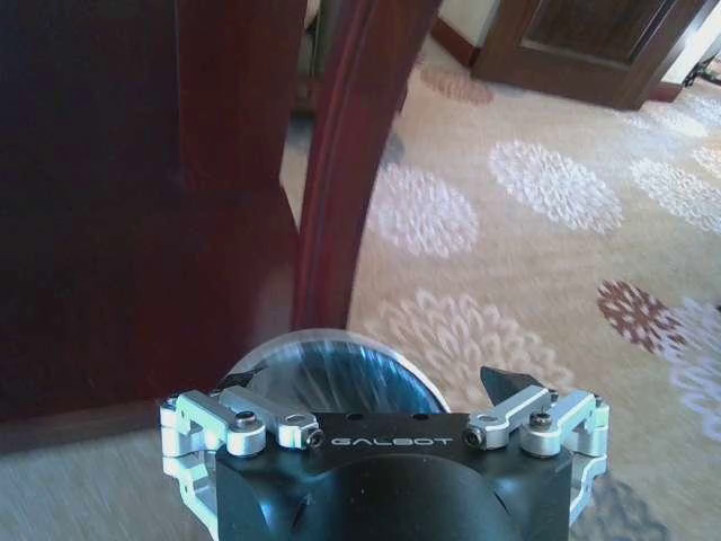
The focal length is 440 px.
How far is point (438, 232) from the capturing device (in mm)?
1011

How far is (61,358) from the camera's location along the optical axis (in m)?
0.55

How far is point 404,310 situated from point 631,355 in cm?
48.7

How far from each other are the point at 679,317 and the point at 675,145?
112.8 cm

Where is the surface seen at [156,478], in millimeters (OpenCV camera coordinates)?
(-249, 255, 543)

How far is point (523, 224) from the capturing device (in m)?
1.12

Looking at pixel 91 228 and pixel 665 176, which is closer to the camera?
pixel 91 228

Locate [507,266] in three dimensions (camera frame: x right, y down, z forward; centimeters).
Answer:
(34.0, -1.6, 98.8)

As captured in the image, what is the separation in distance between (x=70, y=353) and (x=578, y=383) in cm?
81.9

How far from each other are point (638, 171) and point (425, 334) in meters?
1.21

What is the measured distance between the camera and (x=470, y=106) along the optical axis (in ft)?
5.09

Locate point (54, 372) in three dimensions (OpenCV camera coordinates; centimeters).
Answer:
(-37.4, 12.3, 54.2)

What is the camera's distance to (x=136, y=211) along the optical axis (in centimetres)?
73.1

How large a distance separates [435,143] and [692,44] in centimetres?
164.7

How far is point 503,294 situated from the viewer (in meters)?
0.92

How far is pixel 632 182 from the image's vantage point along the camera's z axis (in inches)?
57.32

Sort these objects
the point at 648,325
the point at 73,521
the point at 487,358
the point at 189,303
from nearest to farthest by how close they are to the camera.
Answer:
the point at 73,521
the point at 189,303
the point at 487,358
the point at 648,325

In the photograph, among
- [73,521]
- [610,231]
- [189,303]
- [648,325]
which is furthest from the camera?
[610,231]

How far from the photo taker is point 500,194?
1191 millimetres

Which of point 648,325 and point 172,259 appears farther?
point 648,325

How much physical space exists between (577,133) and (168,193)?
1.48 meters

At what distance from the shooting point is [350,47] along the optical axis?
328 mm

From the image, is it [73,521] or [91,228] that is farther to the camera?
[91,228]
